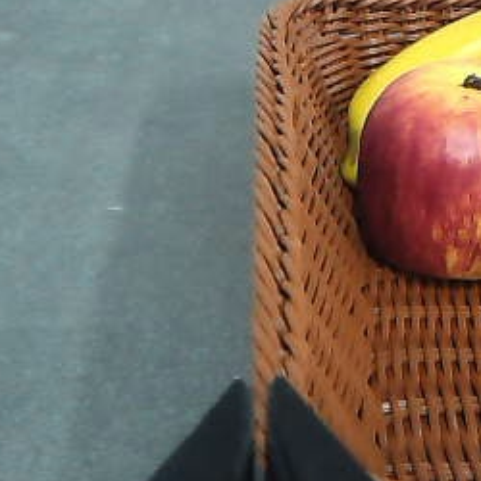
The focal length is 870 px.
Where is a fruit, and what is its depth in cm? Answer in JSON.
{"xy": [466, 156], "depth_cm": 27.6}
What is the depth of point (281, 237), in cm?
24.5
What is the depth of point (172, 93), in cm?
46.7
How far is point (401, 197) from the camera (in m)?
0.288
